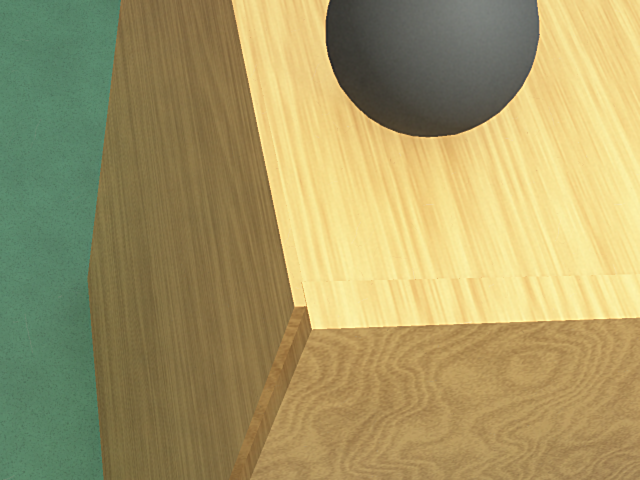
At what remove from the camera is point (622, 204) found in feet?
1.225

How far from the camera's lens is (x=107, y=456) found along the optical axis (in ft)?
2.566

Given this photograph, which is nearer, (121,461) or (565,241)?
(565,241)

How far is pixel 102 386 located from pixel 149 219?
0.265m

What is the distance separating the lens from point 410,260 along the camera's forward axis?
338mm

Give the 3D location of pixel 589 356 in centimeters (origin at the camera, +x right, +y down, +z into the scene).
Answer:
(8.6, 3.7, 35.9)

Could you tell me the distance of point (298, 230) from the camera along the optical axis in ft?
1.098

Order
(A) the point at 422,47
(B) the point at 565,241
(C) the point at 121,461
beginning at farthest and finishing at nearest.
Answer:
(C) the point at 121,461 > (B) the point at 565,241 > (A) the point at 422,47

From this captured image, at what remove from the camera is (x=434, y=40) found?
0.320 m

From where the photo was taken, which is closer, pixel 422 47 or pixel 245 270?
pixel 422 47

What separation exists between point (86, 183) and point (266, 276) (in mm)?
650

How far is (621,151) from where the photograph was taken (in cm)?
38.9

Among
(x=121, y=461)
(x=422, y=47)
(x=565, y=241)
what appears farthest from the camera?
(x=121, y=461)

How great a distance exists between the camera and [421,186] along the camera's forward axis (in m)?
0.357

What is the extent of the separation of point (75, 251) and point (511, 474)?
0.571 metres

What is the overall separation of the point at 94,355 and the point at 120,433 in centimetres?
16.3

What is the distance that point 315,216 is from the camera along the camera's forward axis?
0.339m

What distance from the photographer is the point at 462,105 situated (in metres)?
0.333

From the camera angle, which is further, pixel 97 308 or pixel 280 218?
pixel 97 308

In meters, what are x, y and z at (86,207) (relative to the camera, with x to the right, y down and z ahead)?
(-0.198, -0.028, 0.952)

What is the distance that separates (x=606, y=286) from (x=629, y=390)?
55 mm

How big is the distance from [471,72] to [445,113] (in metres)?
0.016

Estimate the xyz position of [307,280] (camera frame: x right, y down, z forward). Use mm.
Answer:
(-4, 12, 324)
